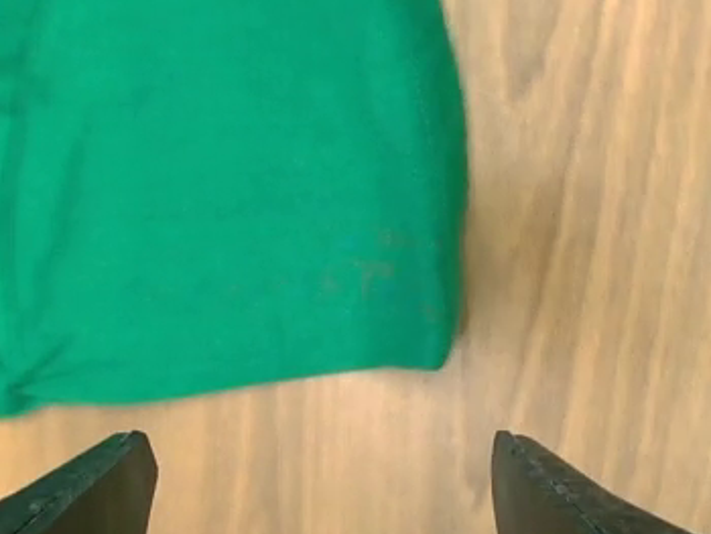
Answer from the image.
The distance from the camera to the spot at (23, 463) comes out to 0.291 meters.
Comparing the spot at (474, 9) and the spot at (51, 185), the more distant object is the spot at (51, 185).
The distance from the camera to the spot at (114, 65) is 0.252 meters.
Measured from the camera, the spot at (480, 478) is 0.239 meters away.
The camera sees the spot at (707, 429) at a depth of 0.218 meters.
